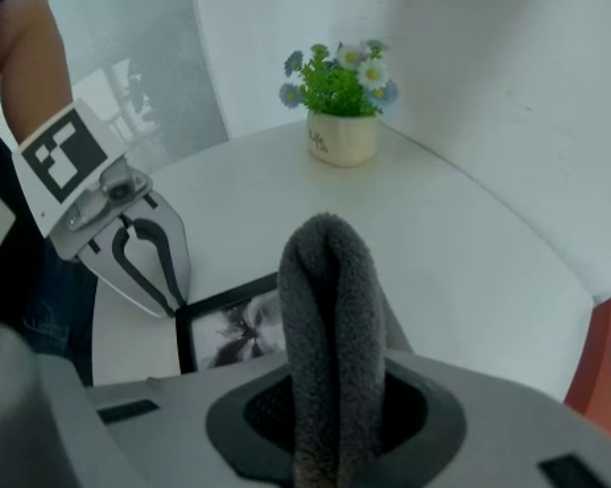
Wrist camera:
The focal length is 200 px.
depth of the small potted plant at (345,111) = 25.5 cm.
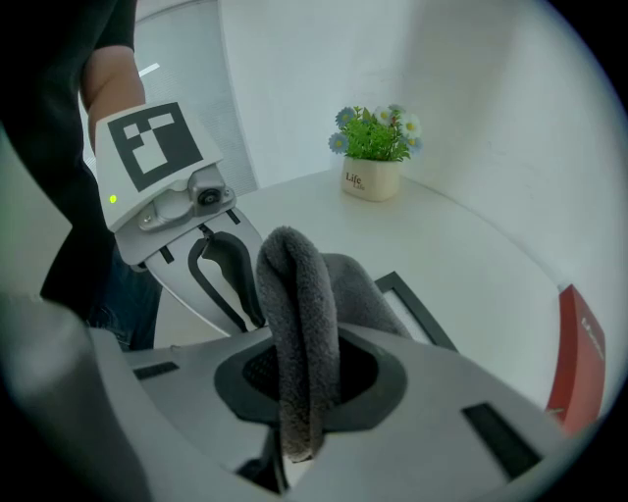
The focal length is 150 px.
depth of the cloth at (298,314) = 7.4 cm.
